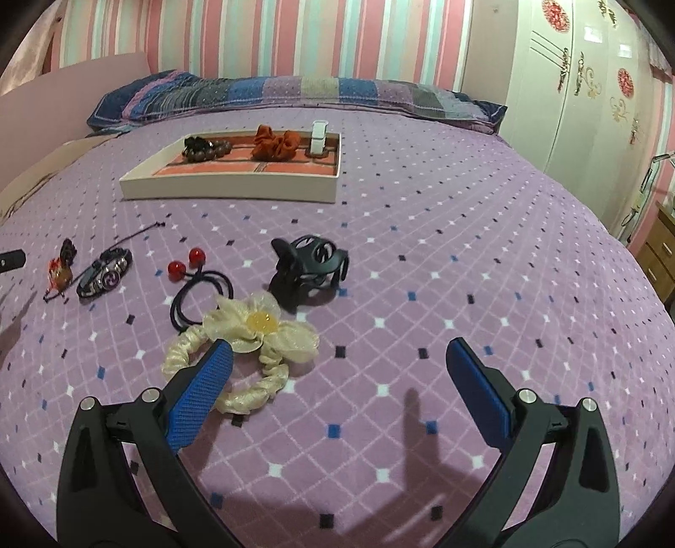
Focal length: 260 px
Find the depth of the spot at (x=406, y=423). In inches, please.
4.7 in
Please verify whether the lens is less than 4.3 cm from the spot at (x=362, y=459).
no
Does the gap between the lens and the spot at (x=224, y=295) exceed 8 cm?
yes
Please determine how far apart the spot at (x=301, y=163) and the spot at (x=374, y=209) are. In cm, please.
17.5 cm
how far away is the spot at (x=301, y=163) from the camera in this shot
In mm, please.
401 mm
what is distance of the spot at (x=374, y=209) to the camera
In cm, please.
30.3 cm
